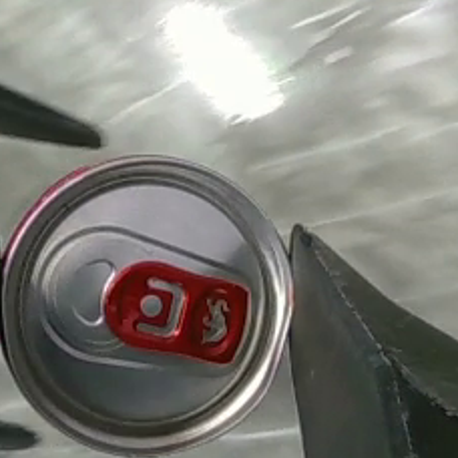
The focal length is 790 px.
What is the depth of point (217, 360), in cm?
13.7
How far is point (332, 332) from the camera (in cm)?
10.1
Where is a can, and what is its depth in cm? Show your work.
Position in the image: (147, 280)
Opposite edges: (147, 157), (147, 454)
Apparent size = 454 - 157 = 297 px
Actual size ≈ 5.1 cm
Depth = focal length * actual size / apparent size = 790 * 5.1 / 297 = 13.6 cm
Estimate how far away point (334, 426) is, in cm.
9.9
